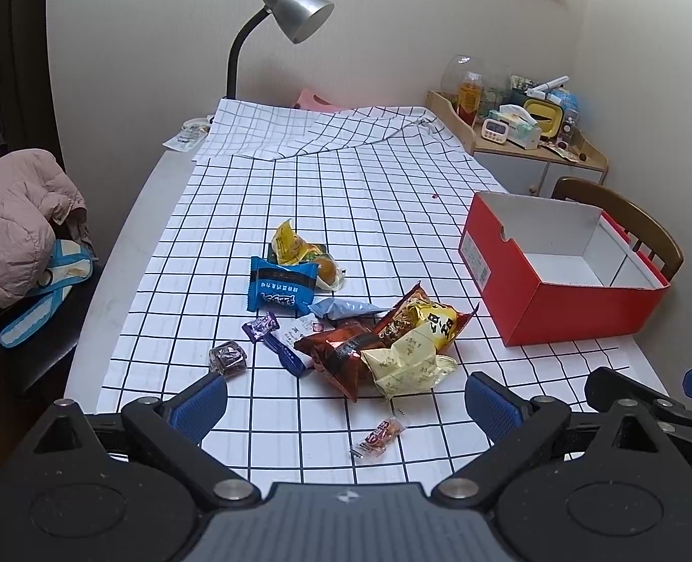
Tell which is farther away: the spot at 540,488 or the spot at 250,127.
the spot at 250,127
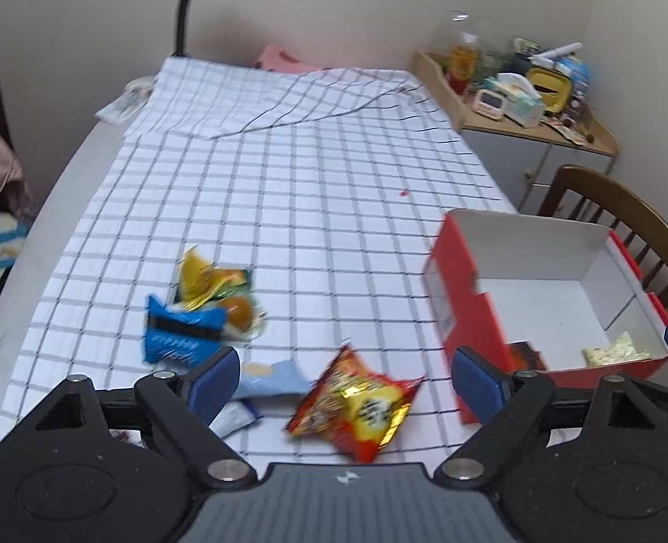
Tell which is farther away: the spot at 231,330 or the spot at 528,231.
the spot at 528,231
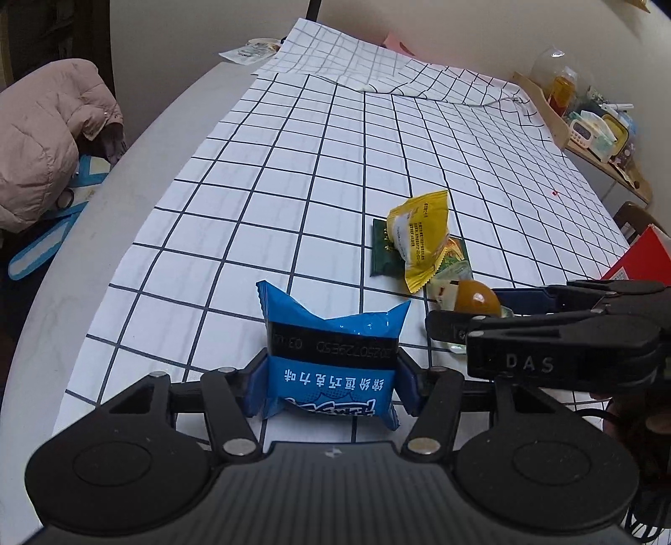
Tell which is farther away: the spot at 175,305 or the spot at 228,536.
the spot at 175,305
